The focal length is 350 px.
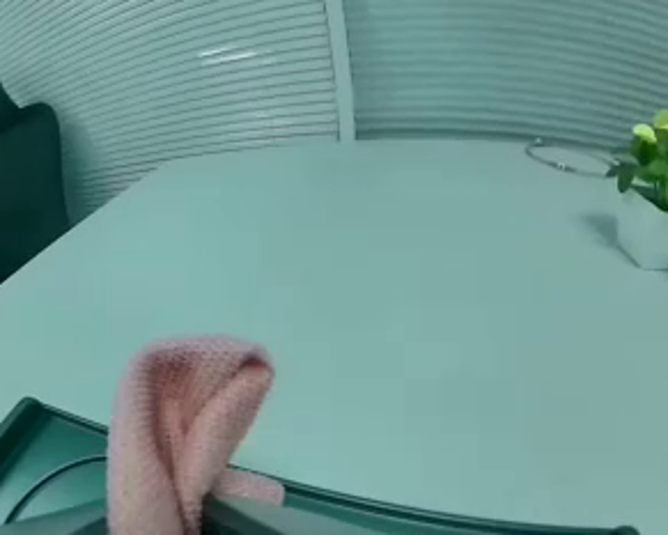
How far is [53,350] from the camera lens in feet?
0.74

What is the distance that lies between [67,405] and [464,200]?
18.95 inches

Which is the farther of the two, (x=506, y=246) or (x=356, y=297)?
(x=506, y=246)

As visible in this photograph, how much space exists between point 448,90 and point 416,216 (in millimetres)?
420

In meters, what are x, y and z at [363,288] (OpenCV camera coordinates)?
(0.025, 0.017, 0.304)

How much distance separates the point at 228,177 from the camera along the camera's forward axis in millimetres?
594

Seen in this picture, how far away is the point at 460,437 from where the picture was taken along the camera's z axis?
19.0 centimetres

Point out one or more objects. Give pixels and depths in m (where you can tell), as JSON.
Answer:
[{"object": "cloth", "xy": [180, 478], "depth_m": 0.075}, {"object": "box", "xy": [483, 533]}]

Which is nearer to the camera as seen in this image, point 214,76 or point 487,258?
point 487,258

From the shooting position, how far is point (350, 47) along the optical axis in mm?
667

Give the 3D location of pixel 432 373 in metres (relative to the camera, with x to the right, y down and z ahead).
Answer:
(0.065, 0.065, 0.228)

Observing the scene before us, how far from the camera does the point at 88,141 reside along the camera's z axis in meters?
0.76

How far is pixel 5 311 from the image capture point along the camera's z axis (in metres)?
0.27

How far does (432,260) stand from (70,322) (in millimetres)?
349

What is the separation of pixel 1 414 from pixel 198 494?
229 millimetres

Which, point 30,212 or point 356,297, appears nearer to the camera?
point 356,297

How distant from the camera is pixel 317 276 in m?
0.32

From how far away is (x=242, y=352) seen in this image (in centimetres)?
9.4
